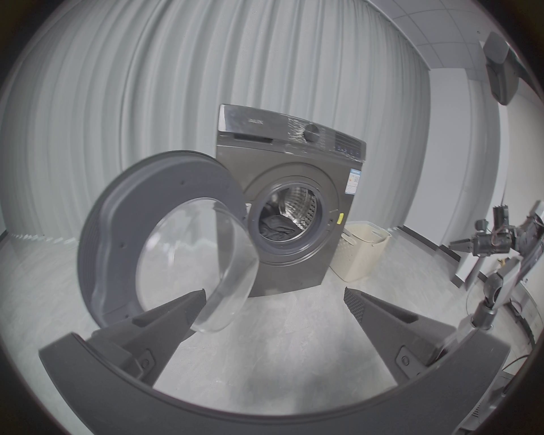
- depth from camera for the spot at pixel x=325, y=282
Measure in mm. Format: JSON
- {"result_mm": 896}
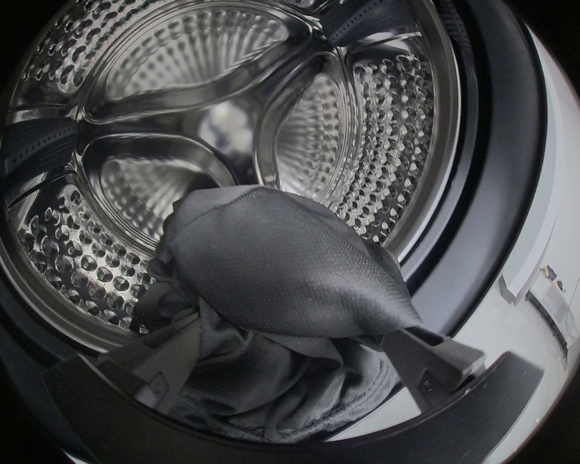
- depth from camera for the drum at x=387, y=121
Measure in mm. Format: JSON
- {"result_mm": 179}
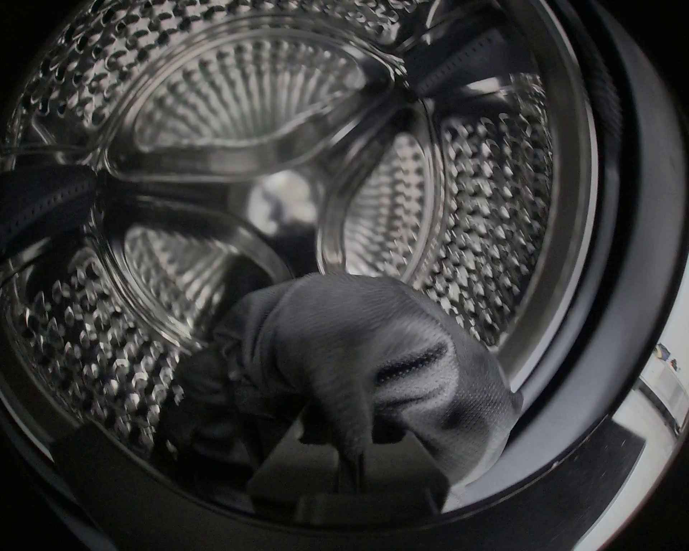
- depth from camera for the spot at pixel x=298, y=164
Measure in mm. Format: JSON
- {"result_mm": 169}
